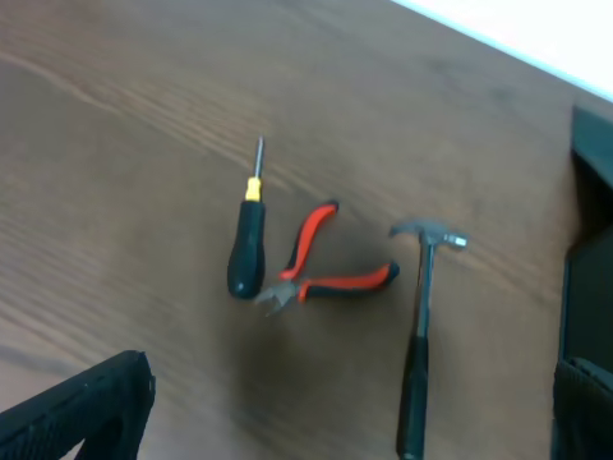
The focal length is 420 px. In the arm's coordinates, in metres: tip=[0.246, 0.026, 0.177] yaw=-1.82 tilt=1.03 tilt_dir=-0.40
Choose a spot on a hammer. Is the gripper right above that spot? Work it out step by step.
Hammer: pixel (433, 234)
Spot straight below the gripper: (276, 445)
Error right in the image ≈ 0.112 m
Error up in the image ≈ 0.160 m
Image right, in the arm's axes = (cos(yaw), sin(yaw)) = (cos(-1.82), sin(-1.82)) = (-0.247, -0.969)
Image up, in the arm's axes = (-sin(yaw), cos(yaw)) = (0.969, -0.247)
Move = error right × image right + error up × image up = 0.112 × (-0.247, -0.969) + 0.160 × (0.969, -0.247) = (0.127, -0.148) m
Target = tip + move = (0.246, 0.026) + (0.127, -0.148) = (0.373, -0.122) m
Length of the move = √(0.127² + (-0.148)²) = 0.195 m
Lined up (within 0.02 m)? 0.195 ≥ 0.02, so no
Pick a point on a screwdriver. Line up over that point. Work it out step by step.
Screwdriver: pixel (245, 263)
Spot straight below the gripper: (276, 445)
Error right in the image ≈ -0.034 m
Error up in the image ≈ 0.110 m
Image right, in the arm's axes = (cos(yaw), sin(yaw)) = (cos(-1.82), sin(-1.82)) = (-0.247, -0.969)
Image up, in the arm's axes = (-sin(yaw), cos(yaw)) = (0.969, -0.247)
Move = error right × image right + error up × image up = -0.034 × (-0.247, -0.969) + 0.110 × (0.969, -0.247) = (0.115, 0.006) m
Target = tip + move = (0.246, 0.026) + (0.115, 0.006) = (0.361, 0.032) m
Length of the move = √(0.115² + 0.006²) = 0.115 m
Already lined up (within 0.02 m)? 0.115 ≥ 0.02, so no
